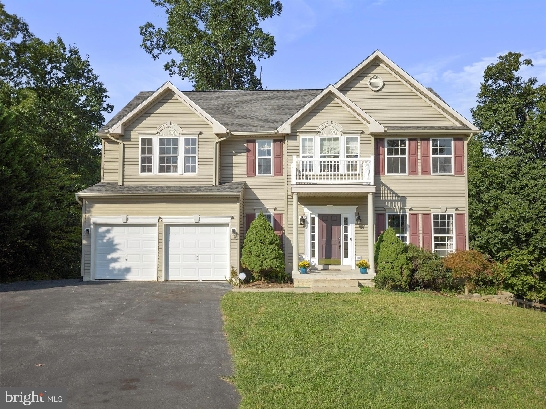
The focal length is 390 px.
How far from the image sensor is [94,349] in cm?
693

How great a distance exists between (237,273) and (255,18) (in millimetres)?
22990

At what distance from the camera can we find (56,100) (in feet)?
79.4

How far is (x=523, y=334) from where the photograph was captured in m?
8.39

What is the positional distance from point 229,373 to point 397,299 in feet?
23.2

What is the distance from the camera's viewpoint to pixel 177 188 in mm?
15688

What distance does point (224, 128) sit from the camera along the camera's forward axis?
625 inches

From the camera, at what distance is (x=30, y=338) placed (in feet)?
24.5

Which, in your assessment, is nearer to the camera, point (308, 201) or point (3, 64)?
point (308, 201)

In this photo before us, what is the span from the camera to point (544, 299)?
21047 millimetres

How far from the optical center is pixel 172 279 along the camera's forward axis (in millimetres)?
15023

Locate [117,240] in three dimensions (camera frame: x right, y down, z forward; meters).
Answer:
(-6.05, 1.38, 15.17)

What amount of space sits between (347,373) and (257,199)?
11.2 m

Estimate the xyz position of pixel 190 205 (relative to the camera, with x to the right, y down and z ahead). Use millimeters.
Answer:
(-3195, 57, 15141)

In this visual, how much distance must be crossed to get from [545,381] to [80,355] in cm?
737

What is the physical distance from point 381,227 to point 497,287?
493 centimetres

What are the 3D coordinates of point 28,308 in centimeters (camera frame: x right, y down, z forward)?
(-606, 259, 970)

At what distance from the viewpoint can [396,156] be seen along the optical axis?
16656 millimetres

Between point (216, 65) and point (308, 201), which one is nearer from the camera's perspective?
point (308, 201)

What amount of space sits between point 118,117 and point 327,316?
1356 cm

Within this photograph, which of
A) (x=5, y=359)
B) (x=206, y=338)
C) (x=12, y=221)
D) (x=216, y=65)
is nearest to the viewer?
(x=5, y=359)

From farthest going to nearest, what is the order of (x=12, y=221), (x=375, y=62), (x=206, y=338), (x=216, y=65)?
(x=216, y=65)
(x=375, y=62)
(x=12, y=221)
(x=206, y=338)
